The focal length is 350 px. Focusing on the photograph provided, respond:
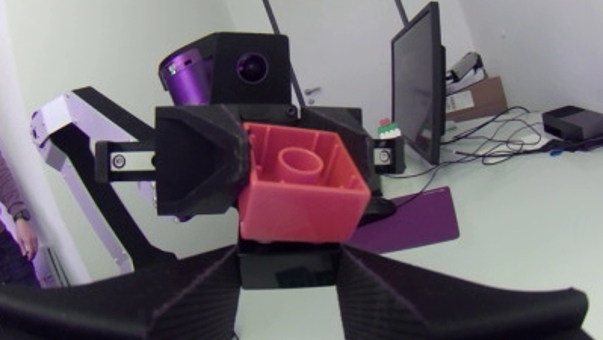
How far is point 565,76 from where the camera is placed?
3.011 ft

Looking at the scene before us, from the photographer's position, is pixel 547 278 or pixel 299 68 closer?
pixel 547 278

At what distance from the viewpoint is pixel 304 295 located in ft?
1.794

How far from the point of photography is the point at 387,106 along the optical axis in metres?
2.597

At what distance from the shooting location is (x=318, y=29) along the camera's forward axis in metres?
2.599

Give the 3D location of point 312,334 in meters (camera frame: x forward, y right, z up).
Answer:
(0.438, 0.015, -0.228)

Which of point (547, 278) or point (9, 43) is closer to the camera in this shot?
point (547, 278)

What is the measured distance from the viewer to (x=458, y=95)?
1981mm

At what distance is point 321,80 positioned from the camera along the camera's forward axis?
2.713 metres

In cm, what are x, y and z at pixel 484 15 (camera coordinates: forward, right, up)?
(168.3, 109.1, 90.5)

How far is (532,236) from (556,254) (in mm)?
71

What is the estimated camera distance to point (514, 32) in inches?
51.06

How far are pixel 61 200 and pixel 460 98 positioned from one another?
2198mm

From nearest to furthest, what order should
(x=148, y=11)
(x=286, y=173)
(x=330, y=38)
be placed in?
(x=286, y=173) → (x=148, y=11) → (x=330, y=38)

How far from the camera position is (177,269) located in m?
0.072

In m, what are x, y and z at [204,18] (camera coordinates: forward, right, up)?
(2.363, -0.732, 1.147)

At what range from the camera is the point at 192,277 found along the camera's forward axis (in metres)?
0.067

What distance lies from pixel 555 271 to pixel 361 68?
7.938ft

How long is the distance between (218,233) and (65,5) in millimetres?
1517

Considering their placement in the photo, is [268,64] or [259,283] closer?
[259,283]

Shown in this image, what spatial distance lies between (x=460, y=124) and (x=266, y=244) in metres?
1.353

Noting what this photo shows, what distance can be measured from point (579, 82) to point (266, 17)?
2.438 metres

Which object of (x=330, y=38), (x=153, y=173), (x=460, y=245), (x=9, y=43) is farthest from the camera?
(x=330, y=38)
